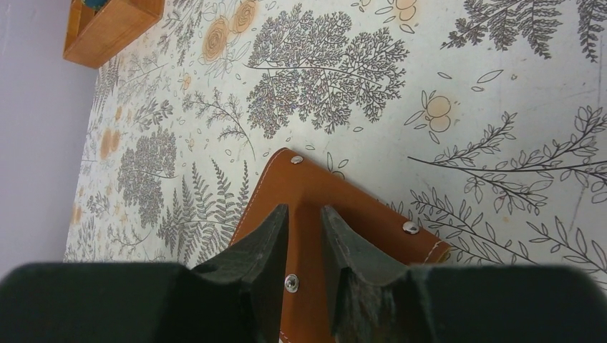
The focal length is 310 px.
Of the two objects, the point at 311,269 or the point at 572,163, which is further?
the point at 311,269

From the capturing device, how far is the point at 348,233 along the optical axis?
10.5 cm

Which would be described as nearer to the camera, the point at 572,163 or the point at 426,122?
the point at 572,163

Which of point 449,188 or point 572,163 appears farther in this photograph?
point 449,188

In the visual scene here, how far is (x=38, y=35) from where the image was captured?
1.585 feet

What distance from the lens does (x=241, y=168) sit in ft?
0.730

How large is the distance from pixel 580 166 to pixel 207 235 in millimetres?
225

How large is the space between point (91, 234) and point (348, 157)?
1.432 ft

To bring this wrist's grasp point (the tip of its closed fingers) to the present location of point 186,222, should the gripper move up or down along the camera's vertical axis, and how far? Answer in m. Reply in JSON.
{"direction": "down", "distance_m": 0.022}

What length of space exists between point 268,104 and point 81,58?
0.450 m

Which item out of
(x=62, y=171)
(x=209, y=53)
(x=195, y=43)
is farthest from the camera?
(x=62, y=171)

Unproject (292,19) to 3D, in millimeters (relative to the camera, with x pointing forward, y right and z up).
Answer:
(206, -9, 104)

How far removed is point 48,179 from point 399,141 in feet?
1.973

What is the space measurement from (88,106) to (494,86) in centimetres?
62.6

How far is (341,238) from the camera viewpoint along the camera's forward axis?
99mm

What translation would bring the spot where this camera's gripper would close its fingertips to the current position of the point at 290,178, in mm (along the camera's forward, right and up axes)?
(18, -8, 17)

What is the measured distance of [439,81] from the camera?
137 mm

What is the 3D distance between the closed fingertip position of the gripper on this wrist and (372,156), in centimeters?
4.4

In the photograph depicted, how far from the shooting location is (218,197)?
23.7 centimetres

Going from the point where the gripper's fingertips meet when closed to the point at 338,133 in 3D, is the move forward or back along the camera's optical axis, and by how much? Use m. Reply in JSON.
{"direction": "forward", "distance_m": 0.020}

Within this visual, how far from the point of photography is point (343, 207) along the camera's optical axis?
0.150 meters

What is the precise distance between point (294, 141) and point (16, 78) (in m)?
0.536

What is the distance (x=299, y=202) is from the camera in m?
0.160

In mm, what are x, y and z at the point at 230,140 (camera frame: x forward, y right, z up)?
(236, -58, 26)

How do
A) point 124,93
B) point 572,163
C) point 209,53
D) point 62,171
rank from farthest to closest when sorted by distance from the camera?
1. point 62,171
2. point 124,93
3. point 209,53
4. point 572,163

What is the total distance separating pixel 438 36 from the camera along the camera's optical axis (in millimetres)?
139

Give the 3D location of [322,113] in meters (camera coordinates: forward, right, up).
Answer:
(0.179, 0.009, 0.036)
